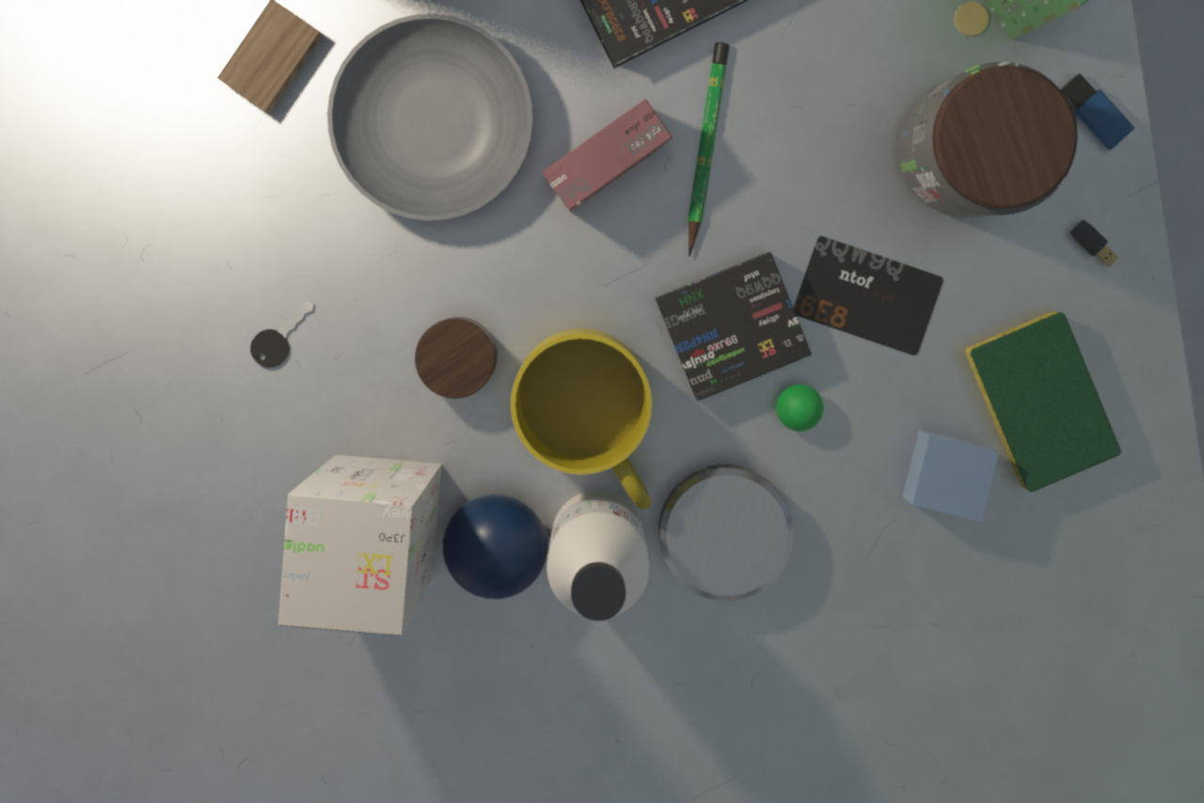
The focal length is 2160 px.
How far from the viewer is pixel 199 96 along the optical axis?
4.534 ft

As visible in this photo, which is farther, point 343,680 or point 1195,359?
point 1195,359

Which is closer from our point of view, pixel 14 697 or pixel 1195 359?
pixel 14 697

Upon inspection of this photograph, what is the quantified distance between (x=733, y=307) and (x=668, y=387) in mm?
72

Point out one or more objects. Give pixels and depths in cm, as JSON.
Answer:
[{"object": "mug", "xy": [584, 406], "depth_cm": 139.3}, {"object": "can", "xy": [725, 532], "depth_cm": 136.8}]

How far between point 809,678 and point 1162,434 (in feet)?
0.911

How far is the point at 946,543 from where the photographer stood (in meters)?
1.405

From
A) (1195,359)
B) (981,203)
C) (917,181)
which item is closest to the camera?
(981,203)

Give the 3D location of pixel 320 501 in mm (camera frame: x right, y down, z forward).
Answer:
(-154, 55, 1181)

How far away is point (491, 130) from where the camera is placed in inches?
54.27

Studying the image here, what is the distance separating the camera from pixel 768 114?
1.384 m

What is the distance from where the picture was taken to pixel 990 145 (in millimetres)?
1247

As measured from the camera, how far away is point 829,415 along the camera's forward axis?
1.398 meters

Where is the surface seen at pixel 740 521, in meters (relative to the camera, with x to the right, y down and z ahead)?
(0.088, 0.076, 1.368)

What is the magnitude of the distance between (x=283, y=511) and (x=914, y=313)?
16.83 inches

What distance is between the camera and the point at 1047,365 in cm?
137.0

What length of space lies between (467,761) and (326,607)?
267 millimetres

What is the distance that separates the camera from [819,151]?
138.6 cm
